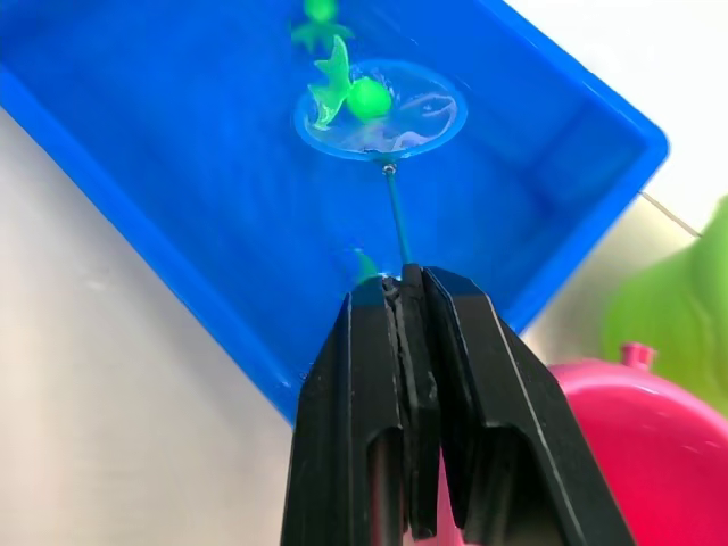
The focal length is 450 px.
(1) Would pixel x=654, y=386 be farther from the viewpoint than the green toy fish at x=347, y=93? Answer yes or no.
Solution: No
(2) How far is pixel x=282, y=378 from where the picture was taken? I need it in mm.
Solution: 139mm
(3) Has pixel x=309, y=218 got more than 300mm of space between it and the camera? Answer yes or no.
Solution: No
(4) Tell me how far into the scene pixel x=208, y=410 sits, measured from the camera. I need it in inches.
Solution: 7.9in
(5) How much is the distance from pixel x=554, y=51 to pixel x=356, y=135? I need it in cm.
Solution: 10.6cm
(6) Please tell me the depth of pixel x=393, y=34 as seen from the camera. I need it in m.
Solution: 0.246m
